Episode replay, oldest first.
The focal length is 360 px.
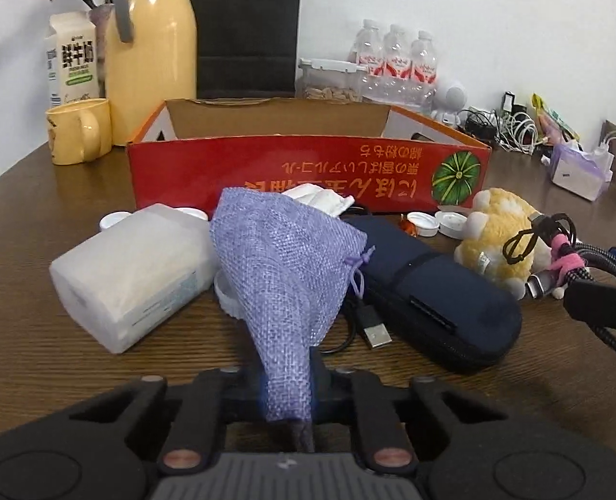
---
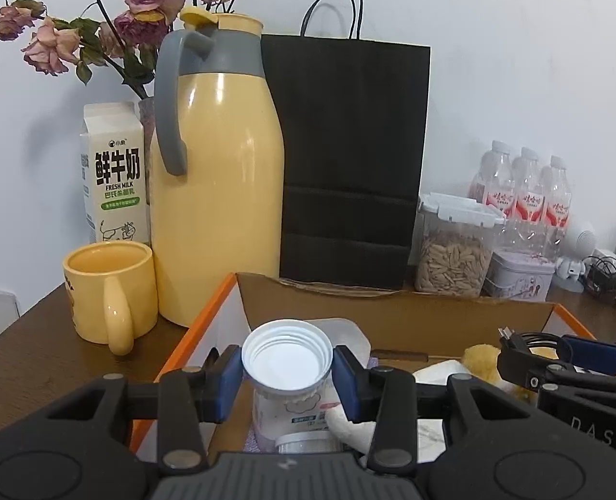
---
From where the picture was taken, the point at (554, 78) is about 48.1 cm away.
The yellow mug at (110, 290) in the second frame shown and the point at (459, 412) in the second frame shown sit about 27.9 cm from each other.
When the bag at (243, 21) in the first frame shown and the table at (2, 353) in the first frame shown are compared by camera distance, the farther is the bag.
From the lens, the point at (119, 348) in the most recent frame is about 27.0 cm away.
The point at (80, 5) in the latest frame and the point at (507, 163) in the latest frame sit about 80.8 cm from each other.
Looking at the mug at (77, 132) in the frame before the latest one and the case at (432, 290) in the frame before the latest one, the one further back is the mug.
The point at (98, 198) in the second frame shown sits 37.8 cm from the camera.
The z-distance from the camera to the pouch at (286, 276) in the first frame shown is 14.6 cm.
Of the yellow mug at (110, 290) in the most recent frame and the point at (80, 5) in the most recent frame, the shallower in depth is the yellow mug at (110, 290) in the most recent frame.
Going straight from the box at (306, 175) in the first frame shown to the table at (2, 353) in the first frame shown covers 25.1 cm.
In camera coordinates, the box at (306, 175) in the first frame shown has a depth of 28.3 cm.
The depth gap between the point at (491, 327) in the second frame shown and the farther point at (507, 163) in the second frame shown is 19.7 cm.
